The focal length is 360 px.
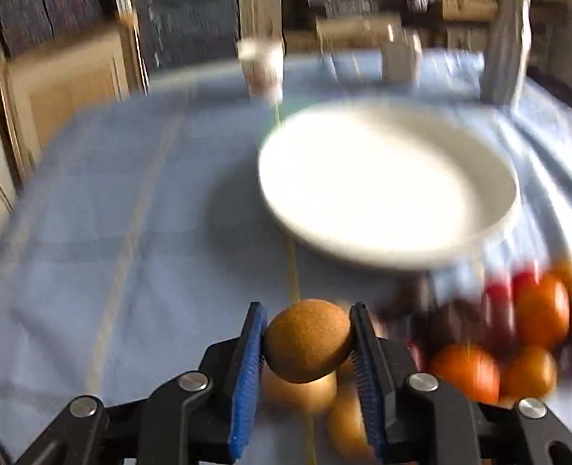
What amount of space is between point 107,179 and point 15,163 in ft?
4.169

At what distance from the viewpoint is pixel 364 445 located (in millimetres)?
167

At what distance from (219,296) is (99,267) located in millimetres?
131

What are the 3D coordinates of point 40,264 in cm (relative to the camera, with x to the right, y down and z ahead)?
(-25.8, 3.5, 31.8)

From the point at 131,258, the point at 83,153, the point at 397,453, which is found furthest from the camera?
the point at 83,153

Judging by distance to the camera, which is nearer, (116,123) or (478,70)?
(116,123)

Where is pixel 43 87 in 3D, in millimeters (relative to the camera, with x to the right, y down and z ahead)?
(-954, -553, 1103)

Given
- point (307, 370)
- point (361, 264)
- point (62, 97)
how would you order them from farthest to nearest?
1. point (62, 97)
2. point (361, 264)
3. point (307, 370)

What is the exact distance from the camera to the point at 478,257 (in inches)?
11.13

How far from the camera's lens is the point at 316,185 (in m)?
0.361

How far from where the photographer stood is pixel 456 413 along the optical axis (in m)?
0.061

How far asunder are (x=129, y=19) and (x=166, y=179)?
1044 mm

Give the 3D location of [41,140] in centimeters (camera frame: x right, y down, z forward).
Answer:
(-99.3, -36.2, 119.6)

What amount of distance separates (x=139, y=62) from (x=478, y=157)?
1203 millimetres

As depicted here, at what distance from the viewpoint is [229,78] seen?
63.0cm

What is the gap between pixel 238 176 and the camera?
0.397m

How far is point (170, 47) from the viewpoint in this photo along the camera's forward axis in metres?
1.234

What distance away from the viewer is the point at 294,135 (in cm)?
39.2

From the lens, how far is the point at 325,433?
0.197 m

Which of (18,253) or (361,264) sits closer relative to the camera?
(361,264)

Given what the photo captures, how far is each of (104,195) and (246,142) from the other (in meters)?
0.189

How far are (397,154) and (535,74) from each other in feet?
5.358

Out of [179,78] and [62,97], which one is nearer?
[62,97]
